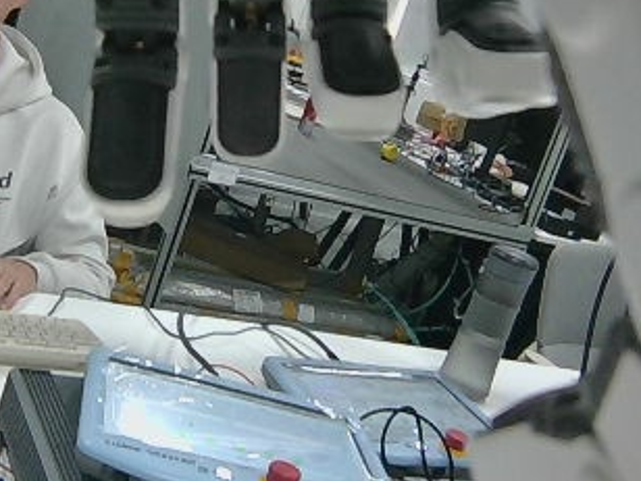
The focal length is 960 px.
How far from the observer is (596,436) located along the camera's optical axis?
0.331 ft

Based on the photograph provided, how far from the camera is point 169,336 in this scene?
51.31 inches

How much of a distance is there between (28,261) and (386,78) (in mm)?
1210

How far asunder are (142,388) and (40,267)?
50.7 cm

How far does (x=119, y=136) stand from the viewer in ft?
0.648

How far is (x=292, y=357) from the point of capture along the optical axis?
1336mm

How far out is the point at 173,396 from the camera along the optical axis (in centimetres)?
94.7

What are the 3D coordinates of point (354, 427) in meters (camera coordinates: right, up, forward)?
(0.035, -0.193, 1.028)

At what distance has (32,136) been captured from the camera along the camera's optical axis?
58.28 inches

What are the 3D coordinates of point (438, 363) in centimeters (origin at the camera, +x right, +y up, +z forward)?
(18.7, -19.5, 158.6)

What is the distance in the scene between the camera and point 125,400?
2.955 feet

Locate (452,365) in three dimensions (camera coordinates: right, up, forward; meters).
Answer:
(0.200, -0.189, 1.513)

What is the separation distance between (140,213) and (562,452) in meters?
0.118

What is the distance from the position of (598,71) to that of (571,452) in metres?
0.041

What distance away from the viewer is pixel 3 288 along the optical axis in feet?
4.020

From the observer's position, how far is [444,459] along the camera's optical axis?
1182 millimetres
